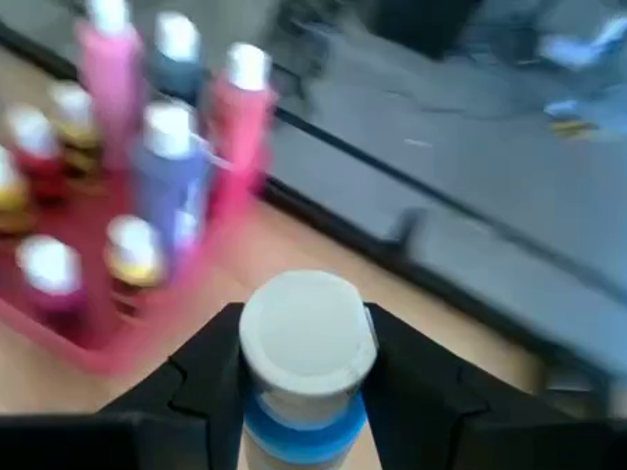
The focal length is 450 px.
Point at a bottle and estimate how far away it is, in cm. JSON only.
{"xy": [109, 39], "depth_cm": 35.9}
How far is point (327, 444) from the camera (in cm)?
9.6
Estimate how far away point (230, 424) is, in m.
0.08
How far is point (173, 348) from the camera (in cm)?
36.4
